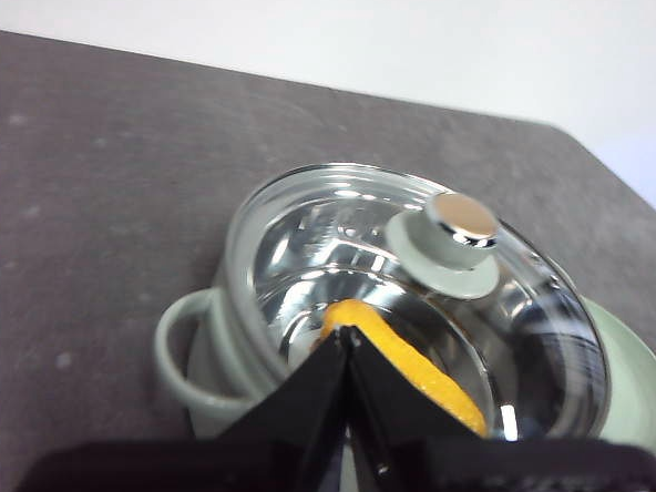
viewer distance to the point at (x=285, y=454) = 64 mm
camera-to-point at (x=642, y=121) distance = 1182 mm
camera range to the point at (x=647, y=45) = 1001 mm
measured distance the point at (x=642, y=121) to the point at (x=33, y=75) = 1244 mm
